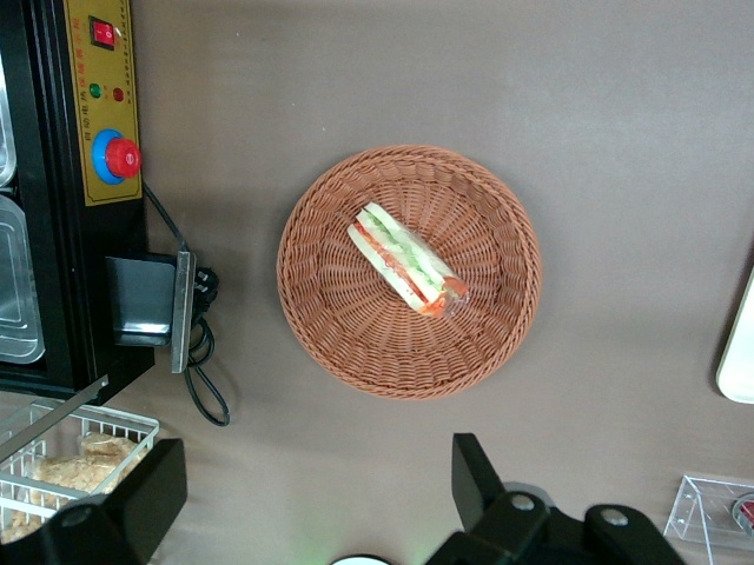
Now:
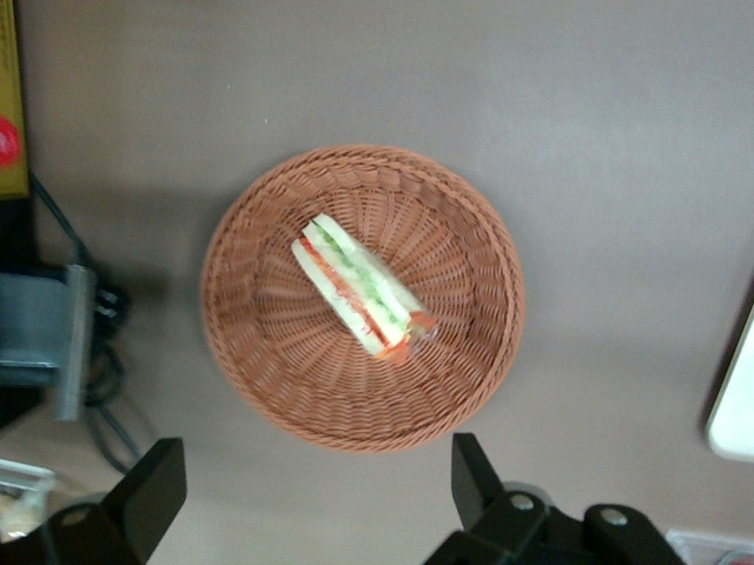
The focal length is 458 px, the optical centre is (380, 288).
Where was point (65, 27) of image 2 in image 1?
[169, 67]
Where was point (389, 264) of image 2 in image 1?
[427, 241]
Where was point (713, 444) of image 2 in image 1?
[722, 395]
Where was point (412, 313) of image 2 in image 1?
[446, 277]
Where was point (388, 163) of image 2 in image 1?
[423, 158]
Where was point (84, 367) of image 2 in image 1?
[188, 332]
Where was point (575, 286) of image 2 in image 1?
[589, 256]
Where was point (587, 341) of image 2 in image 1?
[602, 305]
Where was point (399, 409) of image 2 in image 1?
[439, 364]
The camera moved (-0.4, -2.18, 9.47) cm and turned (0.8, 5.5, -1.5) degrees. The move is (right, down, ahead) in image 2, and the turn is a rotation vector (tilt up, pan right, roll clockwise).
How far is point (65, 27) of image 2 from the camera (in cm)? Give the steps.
In image 1: (169, 67)
Lens distortion: small
Corrected for the turn = (169, 67) rotated by (-0.8, -5.5, 1.5) degrees = (121, 58)
Parallax in x = 121 - 65 = 56 px
Pixels from centre = 121 - 380 = -259 px
Depth = (focal length * move right - pixels from centre * move ahead) / parallax = (458 * (-0.4) - (-259) * 9.47) / 56 = (-183.2 - (-2452.73)) / 56 = 2269.53 / 56 = 40.5 cm
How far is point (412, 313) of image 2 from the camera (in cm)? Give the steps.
In image 1: (446, 277)
Lens distortion: small
Corrected for the turn = (446, 277) rotated by (-0.8, -5.5, 1.5) degrees = (402, 285)
Parallax in y = 285 - 313 = -28 px
Pixels from centre = 285 - 288 = -3 px
Depth = (focal length * move down - pixels from centre * move ahead) / parallax = (458 * (-2.18) - (-3) * 9.47) / (-28) = (-998.44 - (-28.41)) / (-28) = -970.03 / (-28) = 34.6 cm
